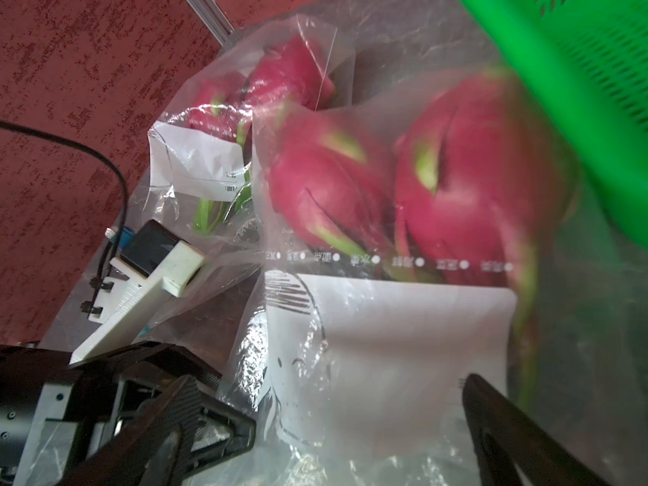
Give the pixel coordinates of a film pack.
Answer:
(386,336)

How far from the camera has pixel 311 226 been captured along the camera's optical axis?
138 millimetres

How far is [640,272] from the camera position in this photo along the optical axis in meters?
0.146

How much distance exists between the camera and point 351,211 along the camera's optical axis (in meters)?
0.134

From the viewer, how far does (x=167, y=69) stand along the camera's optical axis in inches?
23.16

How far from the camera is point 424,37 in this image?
298 millimetres

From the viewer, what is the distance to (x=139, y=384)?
152 millimetres

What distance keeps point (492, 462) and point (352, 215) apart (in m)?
0.097

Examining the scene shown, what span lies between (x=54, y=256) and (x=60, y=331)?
15.3cm

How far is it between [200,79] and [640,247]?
0.391 meters

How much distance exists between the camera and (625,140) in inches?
3.56

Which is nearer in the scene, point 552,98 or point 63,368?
point 552,98

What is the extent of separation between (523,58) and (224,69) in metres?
0.281

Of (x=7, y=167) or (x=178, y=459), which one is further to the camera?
(x=7, y=167)

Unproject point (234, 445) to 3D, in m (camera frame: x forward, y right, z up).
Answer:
(0.166, -0.054, -0.113)

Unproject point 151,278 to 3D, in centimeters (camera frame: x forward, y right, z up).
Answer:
(17.6, -11.0, -2.1)

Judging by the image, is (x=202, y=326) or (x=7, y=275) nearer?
(x=202, y=326)

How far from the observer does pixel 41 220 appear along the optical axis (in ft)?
1.623
